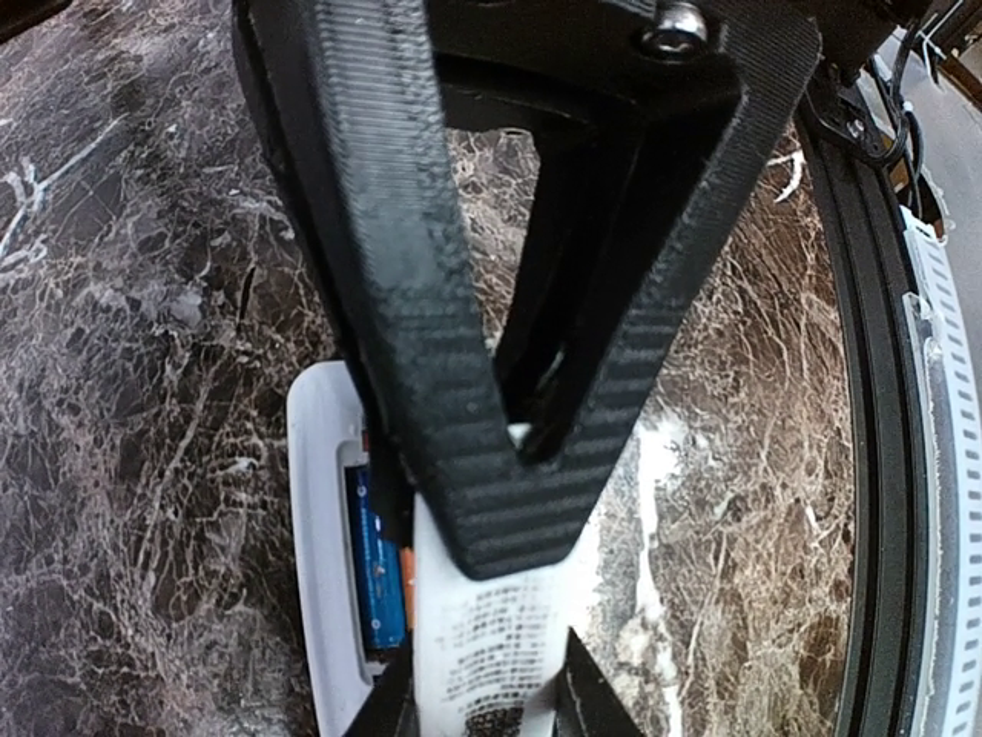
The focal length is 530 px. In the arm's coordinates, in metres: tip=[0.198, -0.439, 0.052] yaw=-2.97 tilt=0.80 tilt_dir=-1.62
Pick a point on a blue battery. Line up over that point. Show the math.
Blue battery: pixel (376, 556)
Spot straight below the gripper: (490, 650)
Offset right in the picture ≈ -0.021 m
Offset up in the picture ≈ 0.019 m
Picture right, in the arm's axes = (cos(yaw), sin(yaw)) = (cos(-2.97), sin(-2.97)) = (-0.985, -0.171)
Picture up, in the arm's axes = (-sin(yaw), cos(yaw)) = (0.171, -0.985)
Move = offset right * picture right + offset up * picture up = -0.021 * (-0.985, -0.171) + 0.019 * (0.171, -0.985) = (0.024, -0.015) m
Goal = tip + move = (0.198, -0.439) + (0.024, -0.015) = (0.222, -0.454) m
Length of the move = sqrt(0.024^2 + (-0.015)^2) = 0.028 m
Lined up before the move (within 0.02 m)? 0.028 >= 0.02, so no
